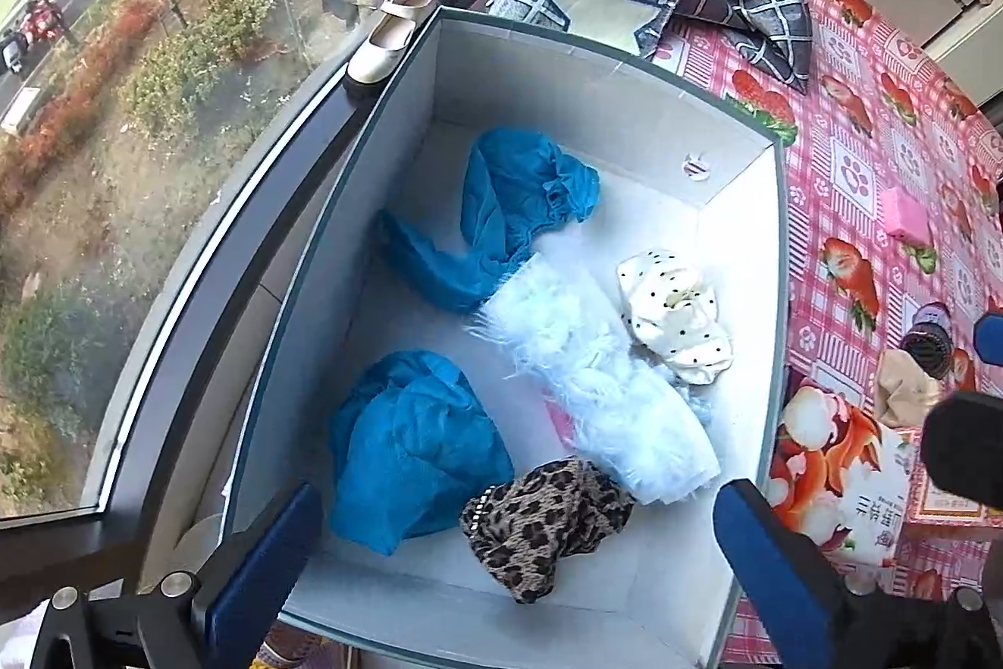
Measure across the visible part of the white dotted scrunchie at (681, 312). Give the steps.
Physical size ≈ 7.5 cm
Edge pixels: (652, 250), (698, 387)
Size in the image = √((698 − 652)² + (387 − 250)²) = 145 px
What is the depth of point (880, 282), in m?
0.333
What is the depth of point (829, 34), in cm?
41.1
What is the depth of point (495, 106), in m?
0.256
